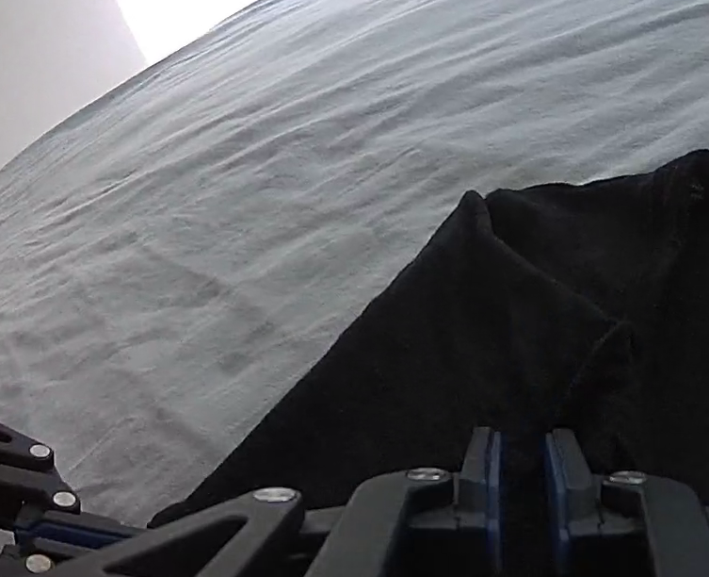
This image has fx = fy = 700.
> I want to know how far the point at (120, 27) is from the point at (634, 132).
a: 160.0 centimeters
b: 314.1 centimeters
a
> closest to cam between the point at (571, 93) and the point at (120, 27)?
a: the point at (571, 93)
b: the point at (120, 27)
a
> what's the real distance the point at (632, 223) to the point at (660, 307)
a: 6.4 centimeters
b: 1.7 centimeters
c: 4.1 centimeters
d: 2.6 centimeters
c
